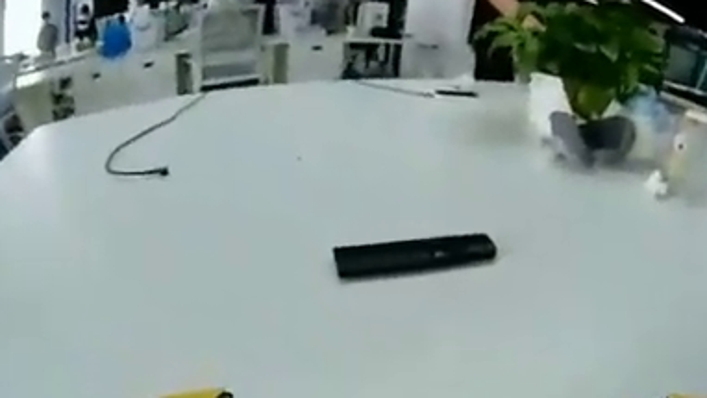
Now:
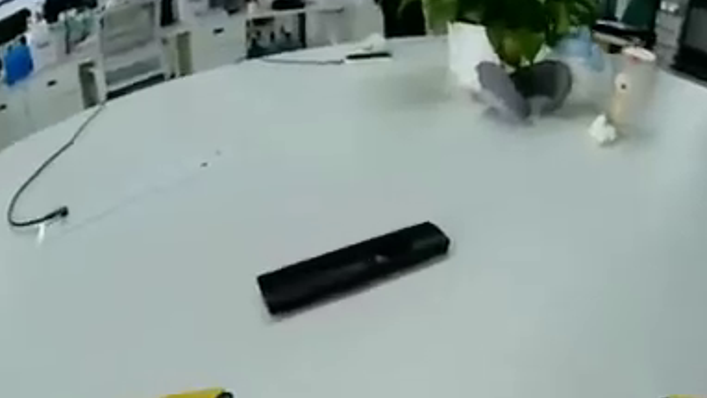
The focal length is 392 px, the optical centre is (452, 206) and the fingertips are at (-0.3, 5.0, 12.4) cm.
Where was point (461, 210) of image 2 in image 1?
[517, 232]
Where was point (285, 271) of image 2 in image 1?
[358, 248]
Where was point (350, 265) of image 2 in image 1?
[412, 254]
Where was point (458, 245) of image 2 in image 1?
[506, 255]
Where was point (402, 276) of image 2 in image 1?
[455, 271]
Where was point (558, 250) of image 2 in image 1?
[592, 275]
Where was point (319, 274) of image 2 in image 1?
[386, 256]
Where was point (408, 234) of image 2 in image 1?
[465, 239]
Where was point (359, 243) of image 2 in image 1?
[423, 239]
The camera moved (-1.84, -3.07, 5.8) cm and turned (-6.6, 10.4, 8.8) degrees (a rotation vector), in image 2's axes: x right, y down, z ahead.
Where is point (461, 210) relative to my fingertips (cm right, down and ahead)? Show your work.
In image 1: (517, 232)
Lens distortion: small
Corrected for the turn = (517, 232) rotated by (6.6, -10.4, -8.8) degrees = (445, 182)
Parallax in y = 182 - 210 = -28 px
Pixels from centre = 182 - 206 = -24 px
Depth = (focal length × move down - pixels from centre × move ahead) / parallax = (392 × (-3.07) - (-24) × 5.8) / (-28) = (-1203.44 - (-139.2)) / (-28) = -1064.24 / (-28) = 38.0 cm
Right of the camera = (x - centre x) × depth / focal length = (461 - 452) × 38.0 / 392 = 0.9 cm
Down from the camera = (y - centre y) × depth / focal length = (210 - 206) × 38.0 / 392 = 0.4 cm
From the fingertips = (right, down, depth) - fingertips = (0.9, 0.4, 38.0) - (-0.3, 5.0, 12.4) = (1.2, -4.6, 25.6) cm
Would closing now pinch that exact spot? no
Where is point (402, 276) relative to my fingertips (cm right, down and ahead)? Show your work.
In image 1: (455, 271)
Lens distortion: small
Corrected for the turn = (455, 271) rotated by (6.6, -10.4, -8.8) degrees = (390, 230)
Parallax in y = 230 - 276 = -46 px
Pixels from centre = 230 - 206 = 24 px
Depth = (focal length × move down - pixels from centre × move ahead) / parallax = (392 × (-3.07) - 24 × 5.8) / (-46) = (-1203.44 - 139.2) / (-46) = -1342.64 / (-46) = 29.2 cm
Right of the camera = (x - centre x) × depth / focal length = (402 - 452) × 29.2 / 392 = -3.7 cm
Down from the camera = (y - centre y) × depth / focal length = (276 - 206) × 29.2 / 392 = 5.2 cm
From the fingertips = (right, down, depth) - fingertips = (-3.7, 5.2, 29.2) - (-0.3, 5.0, 12.4) = (-3.4, 0.2, 16.8) cm
Would closing now pinch that exact spot? no
